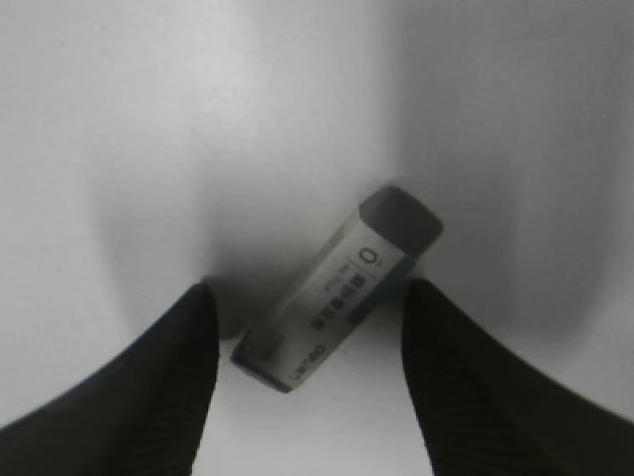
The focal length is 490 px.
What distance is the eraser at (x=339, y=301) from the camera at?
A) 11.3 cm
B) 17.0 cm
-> A)
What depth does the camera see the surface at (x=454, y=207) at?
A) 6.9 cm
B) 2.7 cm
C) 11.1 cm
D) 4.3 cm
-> C)
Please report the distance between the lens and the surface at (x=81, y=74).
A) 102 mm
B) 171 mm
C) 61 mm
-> A)
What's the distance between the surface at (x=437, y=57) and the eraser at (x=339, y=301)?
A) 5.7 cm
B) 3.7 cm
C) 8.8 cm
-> A)
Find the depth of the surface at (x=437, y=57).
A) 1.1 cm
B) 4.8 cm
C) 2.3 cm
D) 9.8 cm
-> D)
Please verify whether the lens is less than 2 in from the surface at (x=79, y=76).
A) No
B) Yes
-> A)
